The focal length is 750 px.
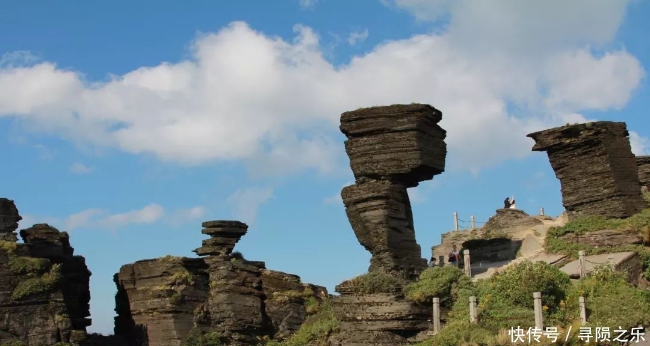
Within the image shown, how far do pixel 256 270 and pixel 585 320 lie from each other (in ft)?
70.5

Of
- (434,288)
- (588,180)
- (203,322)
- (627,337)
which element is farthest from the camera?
(203,322)

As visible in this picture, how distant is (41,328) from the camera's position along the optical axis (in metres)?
38.5

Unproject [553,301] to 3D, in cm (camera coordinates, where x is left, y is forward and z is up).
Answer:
(-765, 2523, -430)

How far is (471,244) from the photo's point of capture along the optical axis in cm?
3922

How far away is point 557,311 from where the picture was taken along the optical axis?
25.2m

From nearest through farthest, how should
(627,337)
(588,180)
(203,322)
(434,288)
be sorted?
(627,337)
(434,288)
(588,180)
(203,322)

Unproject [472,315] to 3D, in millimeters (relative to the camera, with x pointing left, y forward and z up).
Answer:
(-4987, 25531, -4824)

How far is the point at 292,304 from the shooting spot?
41.4 metres

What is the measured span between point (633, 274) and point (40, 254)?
103 ft

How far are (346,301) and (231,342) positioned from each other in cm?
1178

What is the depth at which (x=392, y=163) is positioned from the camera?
31.2 meters

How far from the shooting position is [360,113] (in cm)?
3206

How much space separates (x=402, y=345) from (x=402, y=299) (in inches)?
69.1

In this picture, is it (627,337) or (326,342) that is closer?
(627,337)

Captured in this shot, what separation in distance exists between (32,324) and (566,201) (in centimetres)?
2734

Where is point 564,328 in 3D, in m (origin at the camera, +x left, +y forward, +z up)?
(-7.45, 23.45, -4.84)

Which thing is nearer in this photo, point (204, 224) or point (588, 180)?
point (588, 180)

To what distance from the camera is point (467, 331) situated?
24.4m

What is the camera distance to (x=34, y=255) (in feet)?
138

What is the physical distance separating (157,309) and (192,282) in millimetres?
2680

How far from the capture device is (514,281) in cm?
2620

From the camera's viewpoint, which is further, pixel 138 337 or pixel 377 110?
pixel 138 337
